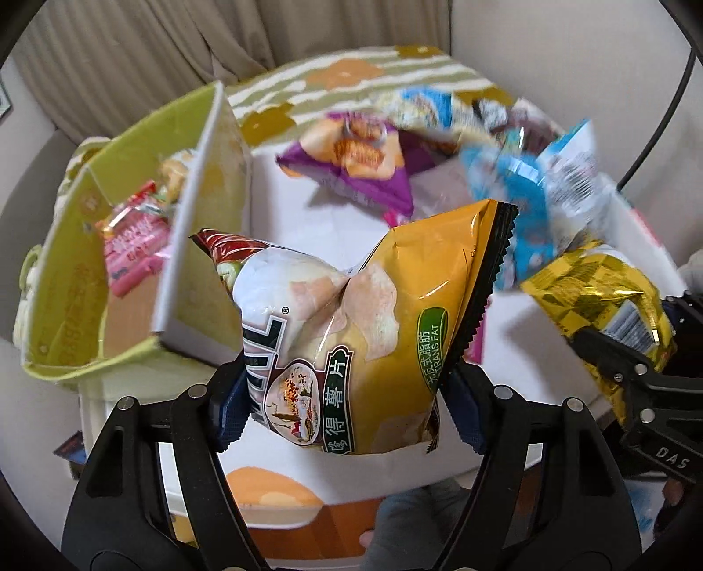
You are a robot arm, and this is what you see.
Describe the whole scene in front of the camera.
A black gripper holds a yellow and white snack bag over a white surface, with a second gripper holding a shiny gold packet at the right. Several colorful snack packages, including purple and blue ones, are piled toward the back, and a yellow-green bin at the left has more packets inside. Behind them are a striped, flower-patterned cloth and a beige curtain.
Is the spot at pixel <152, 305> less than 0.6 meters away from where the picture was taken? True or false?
true
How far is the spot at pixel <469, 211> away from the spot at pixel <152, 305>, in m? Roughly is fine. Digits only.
0.33
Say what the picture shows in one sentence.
The picture shows a black gripper grasping a yellow snack bag above a white surface, with other snack packages and a yellow-green bin around it.
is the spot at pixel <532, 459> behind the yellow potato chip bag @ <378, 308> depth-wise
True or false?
true
